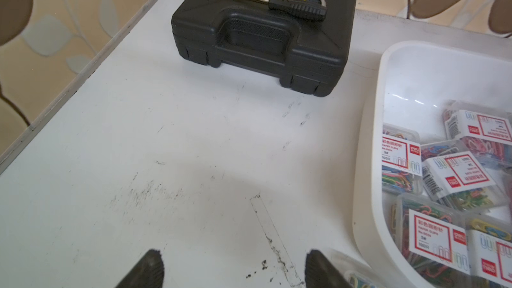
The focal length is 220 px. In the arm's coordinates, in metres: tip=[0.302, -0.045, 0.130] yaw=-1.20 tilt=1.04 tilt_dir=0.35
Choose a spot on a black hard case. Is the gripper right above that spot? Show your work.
Black hard case: pixel (227, 30)
Where the gripper would land: (228, 275)
Error right in the picture ≈ -0.007 m
Error up in the picture ≈ 0.270 m
Picture right, in the arm's axes = (cos(yaw), sin(yaw)) = (cos(-1.20), sin(-1.20)) = (0.362, -0.932)
Picture up, in the arm's axes = (-sin(yaw), cos(yaw)) = (0.932, 0.362)
Move = error right × picture right + error up × picture up = -0.007 × (0.362, -0.932) + 0.270 × (0.932, 0.362) = (0.249, 0.104) m
New position = tip + move = (0.302, -0.045) + (0.249, 0.104) = (0.551, 0.059) m
Length of the move = √(0.249² + 0.104²) = 0.270 m
Lined up (within 0.02 m)? 0.270 ≥ 0.02, so no
